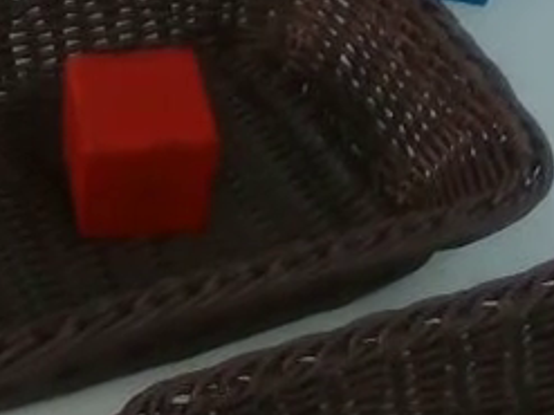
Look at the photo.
depth from camera for the red cube
(1) 72 centimetres
(2) 49 centimetres
(3) 105 centimetres
Answer: 2
Not the length, the width: how wide is the red cube?
(1) 6 centimetres
(2) 12 centimetres
Answer: 1
